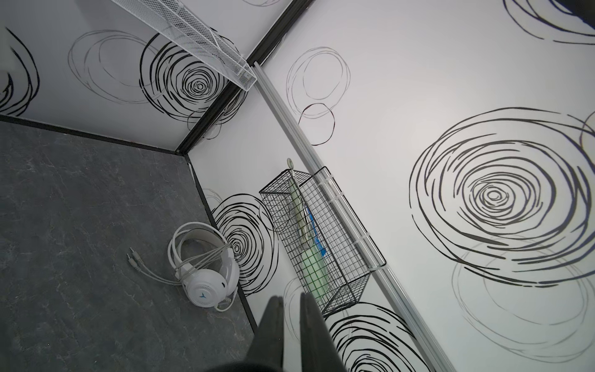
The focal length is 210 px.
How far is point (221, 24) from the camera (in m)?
0.573
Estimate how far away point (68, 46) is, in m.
0.453
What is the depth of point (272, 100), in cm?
65.3
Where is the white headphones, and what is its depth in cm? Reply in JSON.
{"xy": [209, 285], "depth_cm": 49.1}
